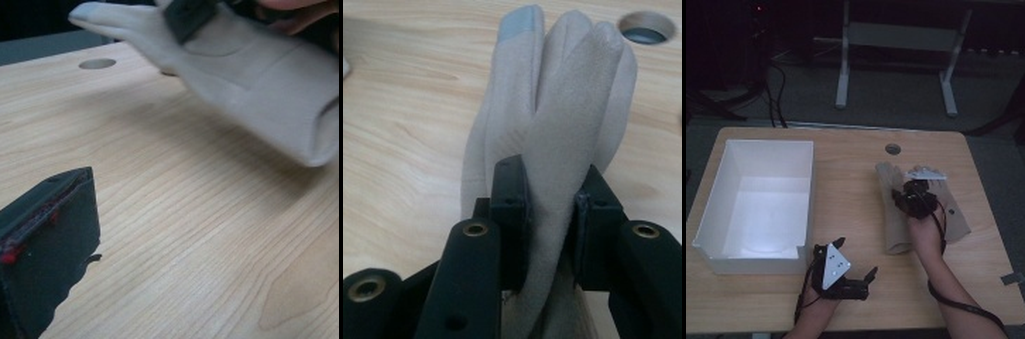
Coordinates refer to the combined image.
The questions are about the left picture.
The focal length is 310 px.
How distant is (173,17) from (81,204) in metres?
0.158

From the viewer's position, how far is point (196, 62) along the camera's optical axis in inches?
8.26

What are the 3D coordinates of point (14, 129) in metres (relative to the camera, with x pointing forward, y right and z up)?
(0.298, -0.136, 0.036)

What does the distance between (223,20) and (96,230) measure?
0.161m

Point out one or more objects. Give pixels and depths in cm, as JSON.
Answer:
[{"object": "held glove", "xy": [259, 78], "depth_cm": 18.4}]

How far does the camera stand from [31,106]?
0.338m

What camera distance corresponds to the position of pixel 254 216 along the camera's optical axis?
178mm

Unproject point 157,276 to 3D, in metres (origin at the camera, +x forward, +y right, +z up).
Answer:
(0.153, -0.005, -0.052)

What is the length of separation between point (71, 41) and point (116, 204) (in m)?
0.921

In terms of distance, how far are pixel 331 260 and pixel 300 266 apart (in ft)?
0.056

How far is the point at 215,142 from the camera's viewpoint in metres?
0.251

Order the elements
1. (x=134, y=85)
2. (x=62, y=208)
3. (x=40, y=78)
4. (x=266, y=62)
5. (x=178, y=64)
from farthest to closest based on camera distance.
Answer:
(x=40, y=78)
(x=134, y=85)
(x=178, y=64)
(x=266, y=62)
(x=62, y=208)

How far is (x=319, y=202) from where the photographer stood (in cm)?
18.1

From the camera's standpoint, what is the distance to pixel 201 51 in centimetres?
20.4

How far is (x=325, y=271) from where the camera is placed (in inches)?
5.57

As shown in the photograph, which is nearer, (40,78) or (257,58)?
(257,58)

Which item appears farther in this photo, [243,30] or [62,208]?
[243,30]

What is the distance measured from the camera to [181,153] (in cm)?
24.2
